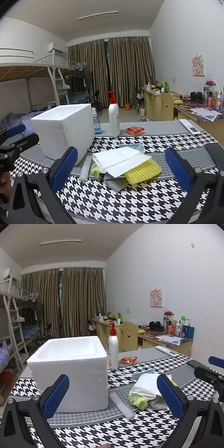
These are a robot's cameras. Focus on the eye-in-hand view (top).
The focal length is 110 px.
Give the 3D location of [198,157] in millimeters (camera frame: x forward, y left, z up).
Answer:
(242, -289, -150)

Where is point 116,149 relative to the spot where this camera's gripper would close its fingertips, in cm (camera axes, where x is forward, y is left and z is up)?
(15.3, 0.0, -6.1)

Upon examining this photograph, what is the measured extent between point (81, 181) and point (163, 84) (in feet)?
10.10

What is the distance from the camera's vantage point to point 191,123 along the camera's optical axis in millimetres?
476

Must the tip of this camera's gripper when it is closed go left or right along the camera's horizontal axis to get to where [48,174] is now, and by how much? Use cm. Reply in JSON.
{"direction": "left", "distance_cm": 6.2}

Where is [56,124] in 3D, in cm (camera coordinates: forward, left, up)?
(25.9, 15.1, -3.1)

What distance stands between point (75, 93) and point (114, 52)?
2.08 metres

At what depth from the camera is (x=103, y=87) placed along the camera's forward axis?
12.613 feet

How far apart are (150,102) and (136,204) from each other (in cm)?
259.7

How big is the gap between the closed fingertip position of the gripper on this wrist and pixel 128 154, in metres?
0.15

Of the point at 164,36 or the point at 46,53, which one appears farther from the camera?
the point at 46,53

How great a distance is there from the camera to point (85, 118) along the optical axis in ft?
1.14

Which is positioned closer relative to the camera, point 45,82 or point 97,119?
point 97,119

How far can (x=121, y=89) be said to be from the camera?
3.78 meters

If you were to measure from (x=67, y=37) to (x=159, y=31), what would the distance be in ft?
10.98

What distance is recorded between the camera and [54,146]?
0.29 m

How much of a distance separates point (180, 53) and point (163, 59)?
987mm

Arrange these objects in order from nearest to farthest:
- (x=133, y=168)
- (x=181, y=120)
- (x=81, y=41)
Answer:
(x=133, y=168)
(x=181, y=120)
(x=81, y=41)

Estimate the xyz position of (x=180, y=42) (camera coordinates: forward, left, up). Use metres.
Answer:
(1.313, -1.212, 1.317)

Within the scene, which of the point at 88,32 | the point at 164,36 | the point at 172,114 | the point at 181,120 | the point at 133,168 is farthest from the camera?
the point at 88,32

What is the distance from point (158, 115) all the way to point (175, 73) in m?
1.02

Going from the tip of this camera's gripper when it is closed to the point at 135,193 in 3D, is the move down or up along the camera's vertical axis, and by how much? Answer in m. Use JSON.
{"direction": "down", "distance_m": 0.143}

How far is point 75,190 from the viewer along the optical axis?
201 mm

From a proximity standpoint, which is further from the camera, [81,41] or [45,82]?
[81,41]

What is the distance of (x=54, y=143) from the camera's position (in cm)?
28.7

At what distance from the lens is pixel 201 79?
3.356 ft

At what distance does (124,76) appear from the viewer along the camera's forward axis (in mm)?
3644
